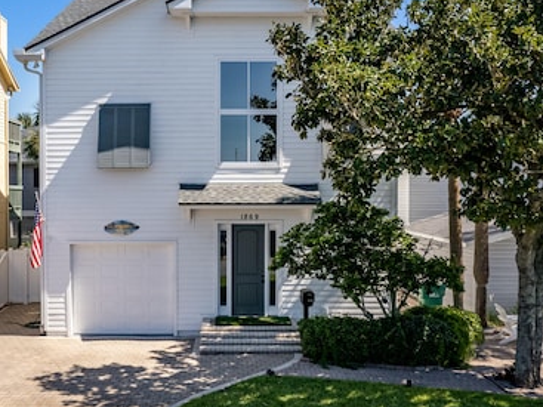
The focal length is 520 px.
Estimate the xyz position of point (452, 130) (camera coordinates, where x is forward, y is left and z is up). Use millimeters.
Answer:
(9205, -3011, 1237)

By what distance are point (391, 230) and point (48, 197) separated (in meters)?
8.87

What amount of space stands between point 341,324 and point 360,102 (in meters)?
5.12

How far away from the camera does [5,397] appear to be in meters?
9.57

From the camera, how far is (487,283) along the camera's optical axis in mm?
16207

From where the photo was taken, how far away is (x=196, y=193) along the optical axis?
13633 millimetres

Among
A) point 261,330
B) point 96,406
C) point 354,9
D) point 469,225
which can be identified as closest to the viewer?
point 96,406

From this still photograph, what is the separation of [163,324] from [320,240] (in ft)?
18.2

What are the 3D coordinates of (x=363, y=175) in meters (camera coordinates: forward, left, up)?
(10.40, -1.74, 0.55)

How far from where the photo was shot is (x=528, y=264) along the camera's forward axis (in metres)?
10.6

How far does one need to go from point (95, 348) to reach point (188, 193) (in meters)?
4.61

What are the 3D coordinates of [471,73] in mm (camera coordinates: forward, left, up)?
(9788, -3548, 2352)

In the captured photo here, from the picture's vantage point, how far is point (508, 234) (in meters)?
17.0

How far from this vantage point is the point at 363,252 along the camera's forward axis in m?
11.8

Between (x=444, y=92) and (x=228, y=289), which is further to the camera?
(x=228, y=289)

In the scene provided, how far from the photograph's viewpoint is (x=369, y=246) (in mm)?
11962

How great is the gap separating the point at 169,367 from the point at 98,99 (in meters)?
7.22

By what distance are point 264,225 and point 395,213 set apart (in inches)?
136

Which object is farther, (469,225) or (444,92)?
(469,225)

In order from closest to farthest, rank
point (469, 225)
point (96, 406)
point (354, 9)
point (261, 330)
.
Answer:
point (96, 406) < point (354, 9) < point (261, 330) < point (469, 225)

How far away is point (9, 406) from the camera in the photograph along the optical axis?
9.17 meters

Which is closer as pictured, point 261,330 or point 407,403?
point 407,403

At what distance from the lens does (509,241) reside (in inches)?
676
